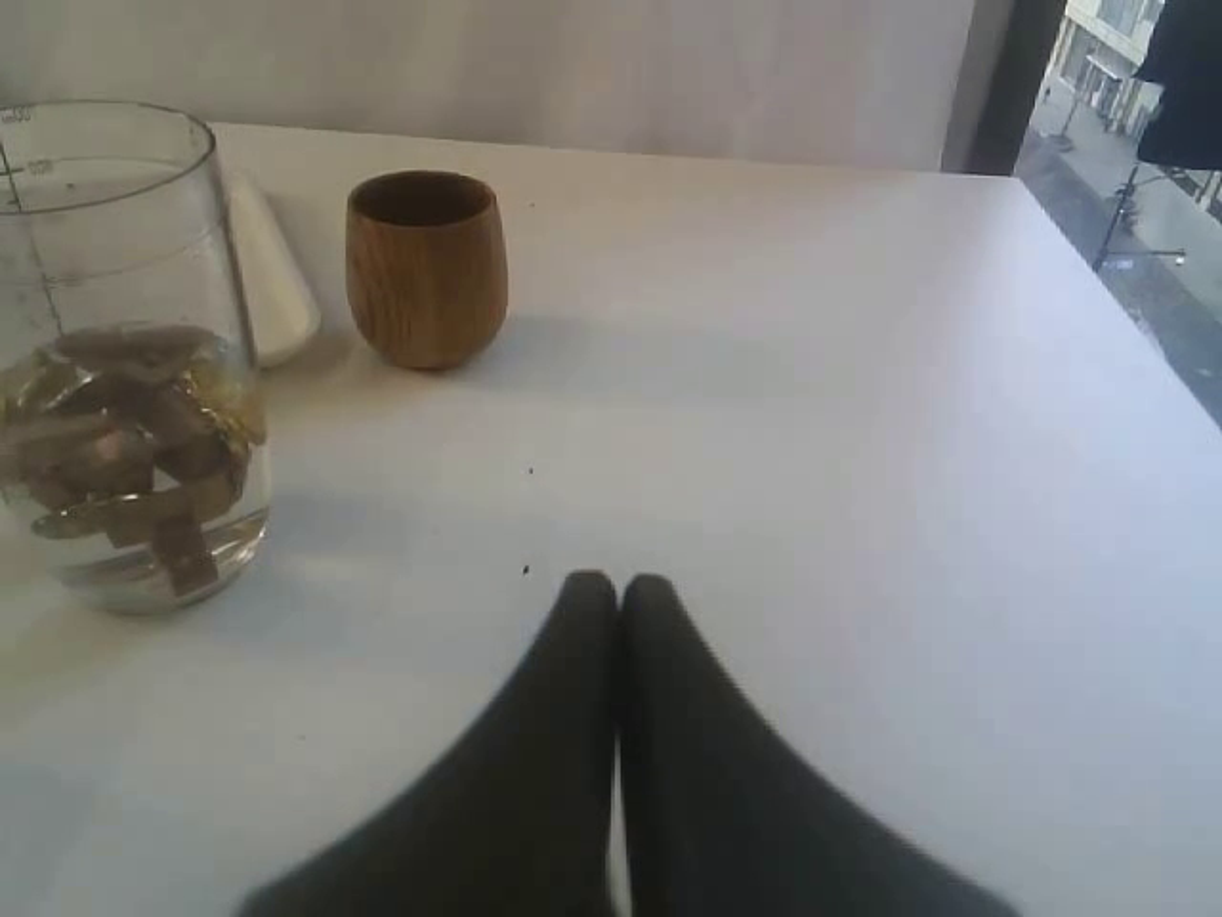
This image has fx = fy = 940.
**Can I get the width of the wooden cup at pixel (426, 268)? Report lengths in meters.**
~0.07 m.

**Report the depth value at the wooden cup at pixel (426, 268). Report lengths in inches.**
~16 in.

